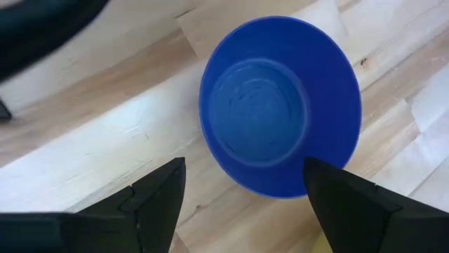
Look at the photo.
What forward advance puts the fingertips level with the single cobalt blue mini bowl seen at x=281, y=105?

~0.097 m

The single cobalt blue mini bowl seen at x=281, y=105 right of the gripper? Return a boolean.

true

